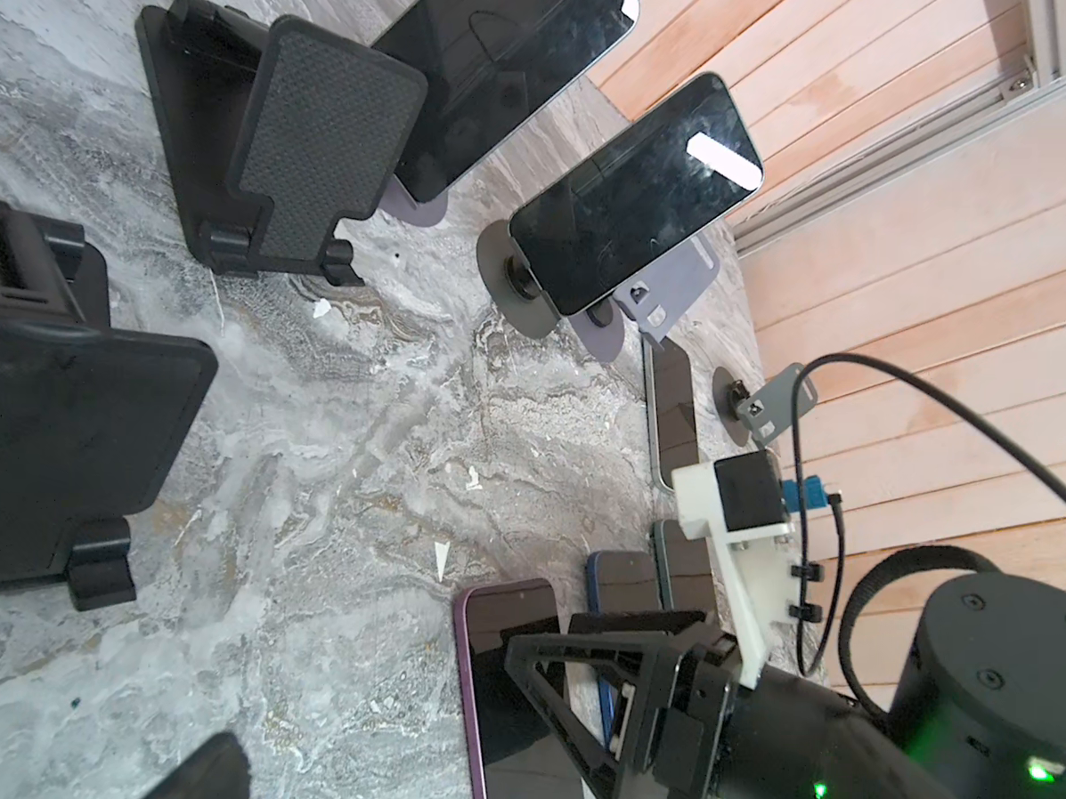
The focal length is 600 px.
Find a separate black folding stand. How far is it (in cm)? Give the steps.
Position in the image: (288, 108)
Edges: (211, 268), (295, 18)
Size in the image = √((295 - 211)² + (268 - 18)²) = 264 px
True size ≈ 9.6 cm
Depth = focal length × true size / size in the image = 600 × 9.6 / 264 = 21.8 cm
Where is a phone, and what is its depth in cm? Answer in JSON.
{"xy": [532, 5], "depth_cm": 28.9}
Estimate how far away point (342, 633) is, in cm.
25.9
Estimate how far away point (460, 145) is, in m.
0.31
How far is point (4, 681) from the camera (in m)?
0.18
